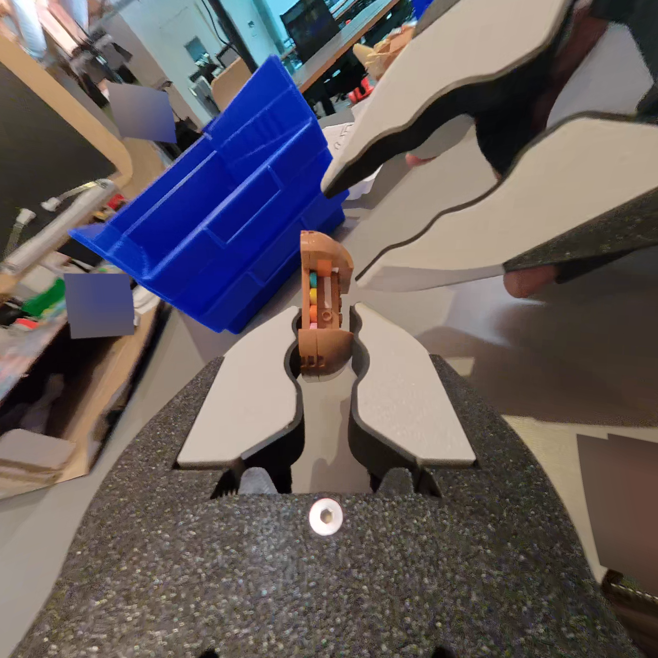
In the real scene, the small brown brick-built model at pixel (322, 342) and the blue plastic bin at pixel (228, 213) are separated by 18.2 centimeters, point to point.
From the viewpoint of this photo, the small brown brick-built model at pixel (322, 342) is 10.3 centimeters away.
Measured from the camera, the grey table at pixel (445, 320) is 18.2 centimeters away.
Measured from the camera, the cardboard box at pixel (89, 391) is 40.7 centimeters away.
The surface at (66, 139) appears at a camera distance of 44.5 centimeters.
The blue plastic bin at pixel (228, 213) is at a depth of 23.0 centimeters.
